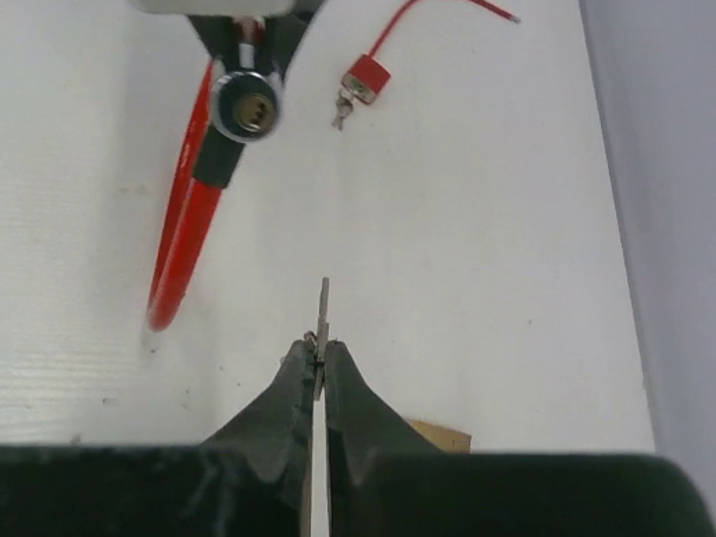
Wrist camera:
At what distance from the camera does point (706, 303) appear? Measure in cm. Roughly 54.8 centimeters from the viewpoint.
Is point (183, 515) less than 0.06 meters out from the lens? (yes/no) Yes.
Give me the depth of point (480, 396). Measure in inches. It's about 18.3 inches away.
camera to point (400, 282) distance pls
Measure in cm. 45.9 centimeters from the camera.
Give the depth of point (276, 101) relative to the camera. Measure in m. Roughly 0.187 meters from the viewpoint.
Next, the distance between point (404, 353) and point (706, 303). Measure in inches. Somewhere around 12.8 inches.
